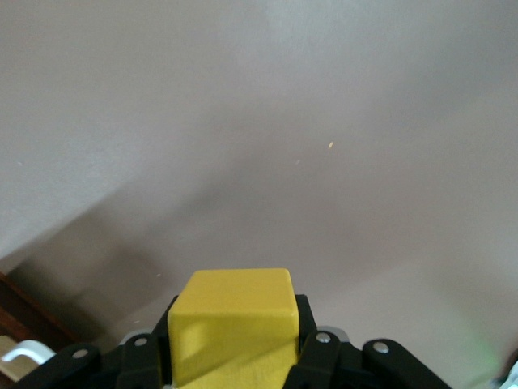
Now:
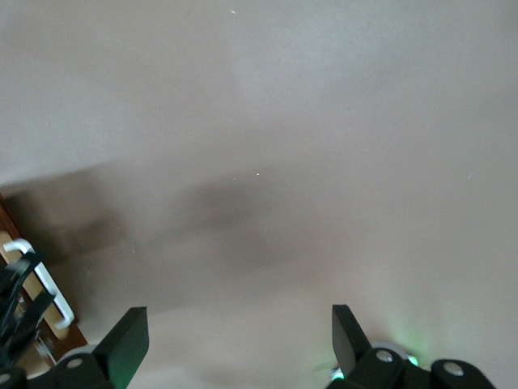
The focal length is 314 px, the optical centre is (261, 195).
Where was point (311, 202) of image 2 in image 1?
[419, 162]
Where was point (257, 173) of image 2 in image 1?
[329, 143]
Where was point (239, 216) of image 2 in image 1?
[317, 213]
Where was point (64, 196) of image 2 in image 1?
[76, 252]
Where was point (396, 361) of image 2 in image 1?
on the gripper
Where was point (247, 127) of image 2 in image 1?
[296, 78]
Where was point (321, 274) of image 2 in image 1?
[453, 259]
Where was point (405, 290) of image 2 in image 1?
out of view
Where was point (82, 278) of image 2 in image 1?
hidden
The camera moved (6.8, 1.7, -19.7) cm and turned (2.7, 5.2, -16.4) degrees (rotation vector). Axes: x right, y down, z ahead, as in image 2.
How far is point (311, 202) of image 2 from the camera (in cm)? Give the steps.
In image 1: (419, 162)
Lens distortion: small
Without the rotation = (419, 162) rotated by (-2.7, -5.2, 16.4) degrees = (386, 218)
Parallax in x = 386 - 311 = 75 px
Pixels from centre = 386 - 261 = 125 px
Depth = (focal length * move right - pixels from centre * move ahead) / parallax = (314 * 6.8 - 125 * (-19.7)) / 75 = (2135.2 - (-2462.5)) / 75 = 4597.7 / 75 = 61.3 cm
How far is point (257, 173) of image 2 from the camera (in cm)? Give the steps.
In image 1: (329, 143)
Lens distortion: small
Without the rotation = (329, 143) rotated by (-2.7, -5.2, 16.4) degrees = (309, 175)
Parallax in x = 309 - 257 = 52 px
Pixels from centre = 309 - 261 = 48 px
Depth = (focal length * move right - pixels from centre * move ahead) / parallax = (314 * 6.8 - 48 * (-19.7)) / 52 = (2135.2 - (-945.6)) / 52 = 3080.8 / 52 = 59.2 cm
